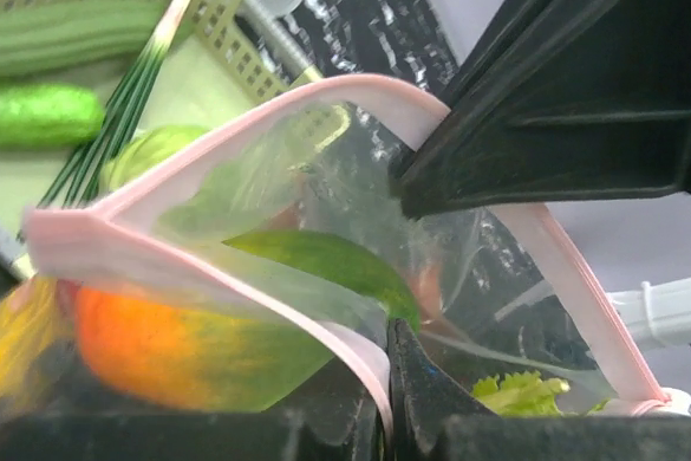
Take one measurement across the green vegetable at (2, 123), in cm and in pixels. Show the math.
Real size ≈ 4.4 cm
Opposite edges: (2, 82), (2, 148)
Size in the image = 148 - 82 = 66 px
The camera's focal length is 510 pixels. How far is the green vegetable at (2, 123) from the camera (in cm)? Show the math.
Distance = focal length · real size / size in the image = 510 · 4.4 / 66 = 34.0 cm
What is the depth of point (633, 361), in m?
0.175
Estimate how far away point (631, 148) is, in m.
0.148
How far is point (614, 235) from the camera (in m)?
0.769
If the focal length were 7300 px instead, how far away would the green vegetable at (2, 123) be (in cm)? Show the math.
Distance = focal length · real size / size in the image = 7300 · 4.4 / 66 = 486.7 cm
